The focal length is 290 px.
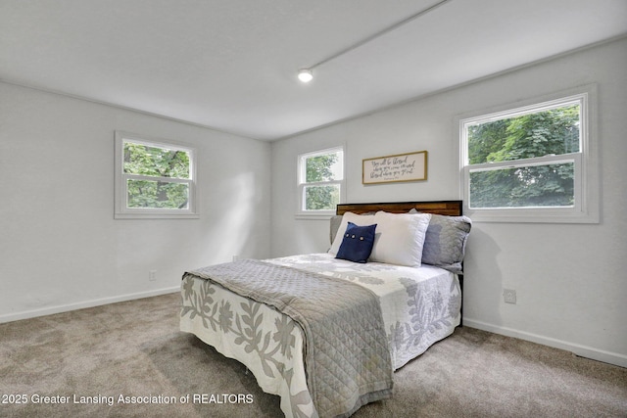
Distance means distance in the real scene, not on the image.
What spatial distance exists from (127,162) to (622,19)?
4.62 meters

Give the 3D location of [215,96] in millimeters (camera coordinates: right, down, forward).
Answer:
(-1055, -1208, 3145)

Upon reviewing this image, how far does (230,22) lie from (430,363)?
106 inches

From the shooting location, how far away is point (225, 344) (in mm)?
1965

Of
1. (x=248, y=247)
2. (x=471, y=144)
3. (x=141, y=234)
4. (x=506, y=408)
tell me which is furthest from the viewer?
(x=248, y=247)

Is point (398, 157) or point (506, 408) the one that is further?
point (398, 157)

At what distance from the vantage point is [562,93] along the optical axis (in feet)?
7.59

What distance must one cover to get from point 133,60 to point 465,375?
3.41m

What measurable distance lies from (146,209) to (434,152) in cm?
346

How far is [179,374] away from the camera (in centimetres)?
190

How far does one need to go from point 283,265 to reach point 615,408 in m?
2.18

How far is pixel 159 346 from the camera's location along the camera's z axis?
2301 millimetres

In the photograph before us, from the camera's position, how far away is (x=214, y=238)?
434cm

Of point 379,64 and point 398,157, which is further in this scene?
point 398,157

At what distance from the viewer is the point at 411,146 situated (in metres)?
3.23

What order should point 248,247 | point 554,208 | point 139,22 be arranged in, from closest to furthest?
point 139,22 → point 554,208 → point 248,247

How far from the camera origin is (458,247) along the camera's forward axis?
2533mm

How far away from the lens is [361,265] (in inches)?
99.7

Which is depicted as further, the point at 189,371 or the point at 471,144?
the point at 471,144

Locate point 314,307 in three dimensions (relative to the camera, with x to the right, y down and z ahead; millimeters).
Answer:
(8, 514, 1524)

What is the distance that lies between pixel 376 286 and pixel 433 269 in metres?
0.82

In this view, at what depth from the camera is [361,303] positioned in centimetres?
168

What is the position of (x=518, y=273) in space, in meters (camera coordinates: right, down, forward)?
(1.75, 0.55, 2.50)
